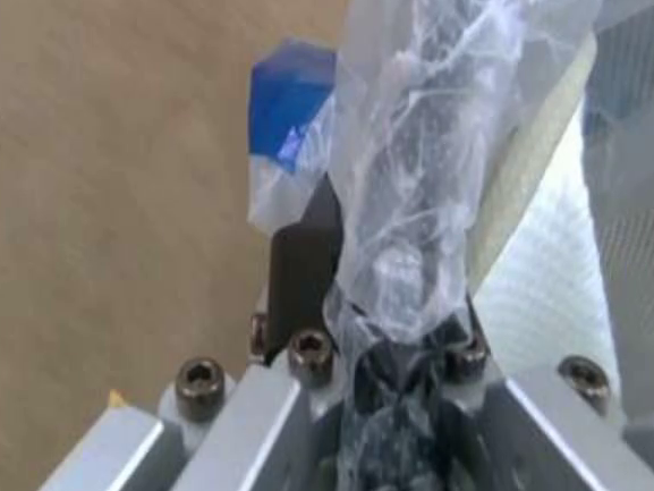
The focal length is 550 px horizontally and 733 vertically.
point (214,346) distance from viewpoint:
41 cm.
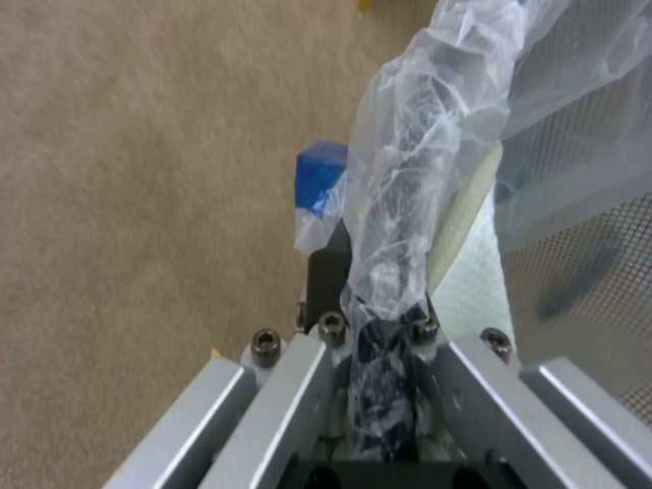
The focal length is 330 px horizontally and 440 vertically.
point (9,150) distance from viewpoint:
39 cm.
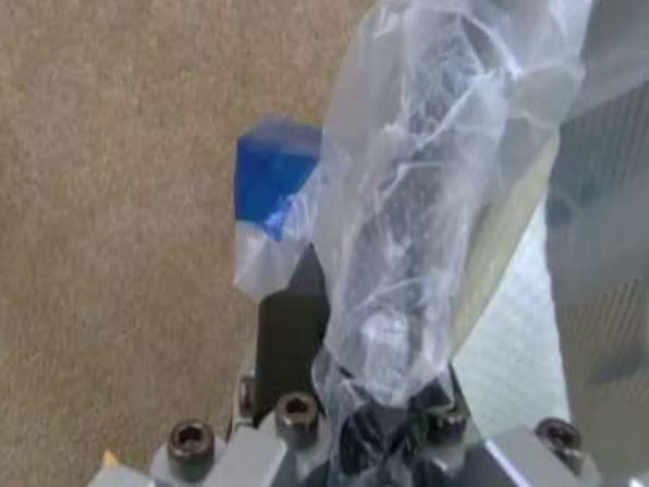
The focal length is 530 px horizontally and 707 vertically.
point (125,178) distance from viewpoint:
44 cm.
